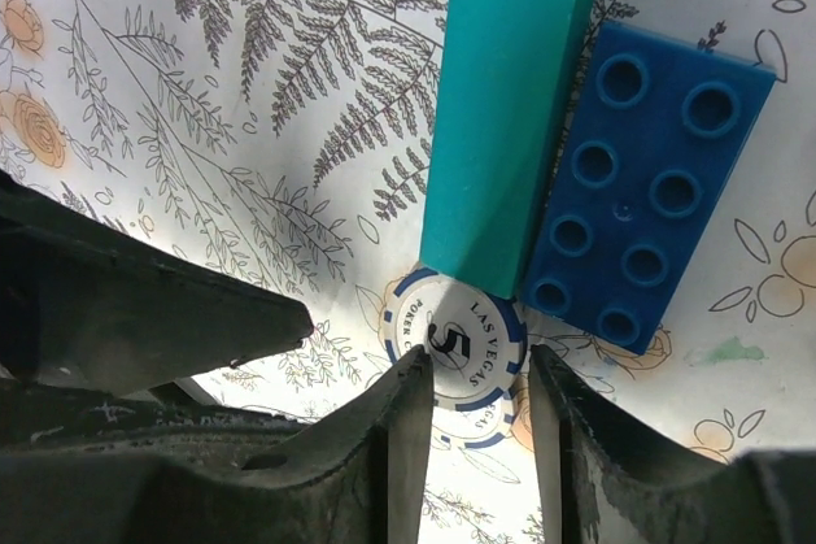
Gripper aimed at the blue toy brick at <671, 100>, within 37 mm? Reply YES or NO.
Answer:
NO
What distance is the blue-white poker chip at <443, 314> from the robot's fingertips? Report lengths in mm.
Answer:
approximately 15 mm
how much further forward from fingertips to the teal brick at <518, 7>
Report lengths in mm.
Answer:
approximately 23 mm
I need to line up with the teal brick at <518, 7>. How far sideways? Report lengths in mm.
Answer:
right by 7 mm
So how far away from us is the blue toy brick at <671, 100> in this picture? Report lengths in mm.
Answer:
approximately 102 mm
